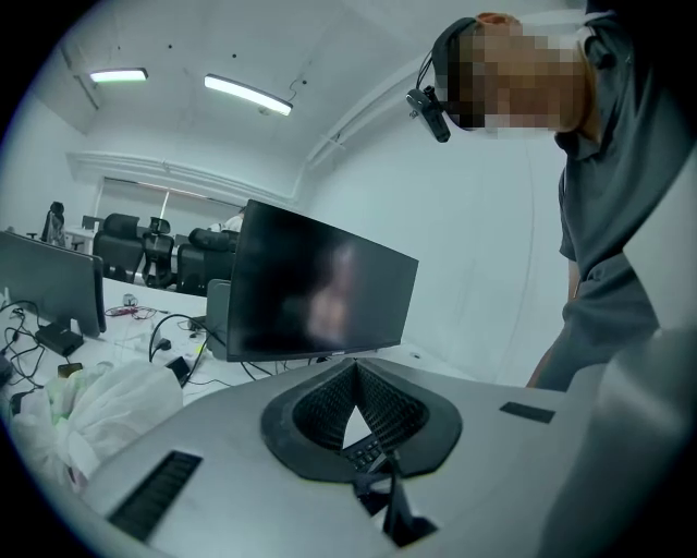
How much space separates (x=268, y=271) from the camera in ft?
1.100

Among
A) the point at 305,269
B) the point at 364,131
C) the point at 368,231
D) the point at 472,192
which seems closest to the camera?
the point at 305,269

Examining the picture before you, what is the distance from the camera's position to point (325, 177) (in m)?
2.857

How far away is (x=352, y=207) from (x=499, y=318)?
69.87 inches

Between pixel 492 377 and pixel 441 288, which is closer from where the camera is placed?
pixel 492 377

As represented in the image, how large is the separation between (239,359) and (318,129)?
3.266m

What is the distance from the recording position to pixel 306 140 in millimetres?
2384

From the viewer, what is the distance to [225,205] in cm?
251.3

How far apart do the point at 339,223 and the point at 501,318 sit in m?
1.896

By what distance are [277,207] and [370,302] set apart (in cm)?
37.8

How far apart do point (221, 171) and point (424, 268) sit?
3.209 meters

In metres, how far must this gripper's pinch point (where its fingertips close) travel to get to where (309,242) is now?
0.317

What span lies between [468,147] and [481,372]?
1.401m

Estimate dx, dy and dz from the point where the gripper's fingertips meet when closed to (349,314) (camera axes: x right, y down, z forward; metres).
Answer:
(-0.015, 0.054, 0.370)

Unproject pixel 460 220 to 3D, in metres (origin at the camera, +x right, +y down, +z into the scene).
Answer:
(0.658, -0.350, 0.859)

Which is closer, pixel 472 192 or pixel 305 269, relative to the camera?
pixel 305 269

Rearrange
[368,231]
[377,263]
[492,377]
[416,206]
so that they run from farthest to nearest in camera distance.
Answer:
[368,231] → [416,206] → [492,377] → [377,263]

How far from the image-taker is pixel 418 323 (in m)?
0.975

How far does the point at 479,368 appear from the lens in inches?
24.85

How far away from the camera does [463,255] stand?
2.699 feet

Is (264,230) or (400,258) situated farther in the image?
(400,258)

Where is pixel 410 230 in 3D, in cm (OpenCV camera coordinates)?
(43.9, -35.9, 116.4)

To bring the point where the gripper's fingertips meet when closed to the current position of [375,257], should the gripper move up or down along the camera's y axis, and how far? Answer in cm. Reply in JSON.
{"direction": "up", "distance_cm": 11.7}

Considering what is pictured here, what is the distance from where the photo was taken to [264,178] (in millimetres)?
2367

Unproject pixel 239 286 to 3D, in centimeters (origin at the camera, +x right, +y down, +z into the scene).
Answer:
(-23.5, 1.6, 30.5)

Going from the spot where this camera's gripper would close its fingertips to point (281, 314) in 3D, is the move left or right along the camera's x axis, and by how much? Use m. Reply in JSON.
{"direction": "left", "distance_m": 0.173}

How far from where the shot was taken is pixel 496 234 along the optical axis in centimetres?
68.4
